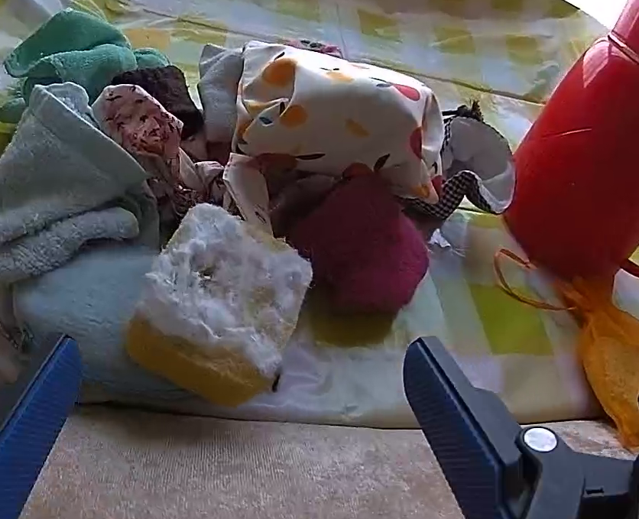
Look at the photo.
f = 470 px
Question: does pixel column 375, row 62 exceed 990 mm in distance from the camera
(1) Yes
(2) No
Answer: 2

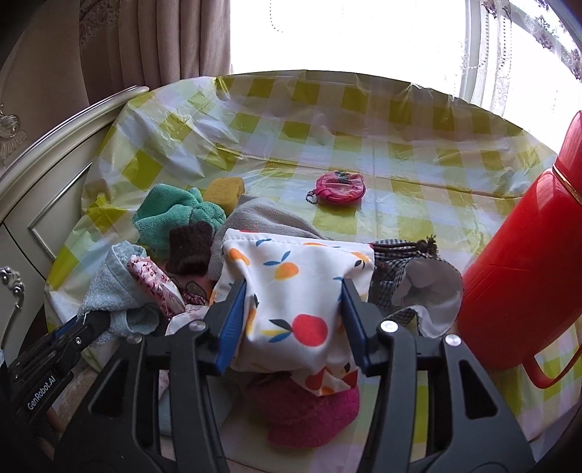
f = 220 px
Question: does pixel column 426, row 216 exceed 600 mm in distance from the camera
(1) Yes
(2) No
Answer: 2

